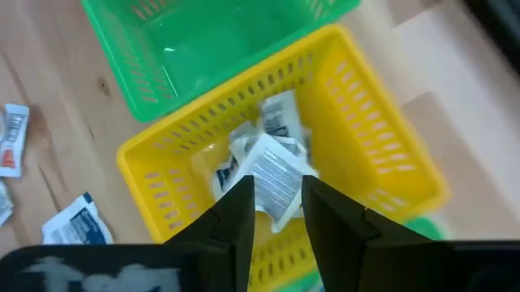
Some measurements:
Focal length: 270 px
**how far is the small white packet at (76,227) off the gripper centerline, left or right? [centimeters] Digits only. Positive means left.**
16.6

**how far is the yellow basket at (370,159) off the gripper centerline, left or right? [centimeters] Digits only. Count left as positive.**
-6.8

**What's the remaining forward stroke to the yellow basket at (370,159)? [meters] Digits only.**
0.076

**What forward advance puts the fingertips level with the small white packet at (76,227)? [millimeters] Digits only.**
90

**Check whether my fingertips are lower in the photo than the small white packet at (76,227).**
no

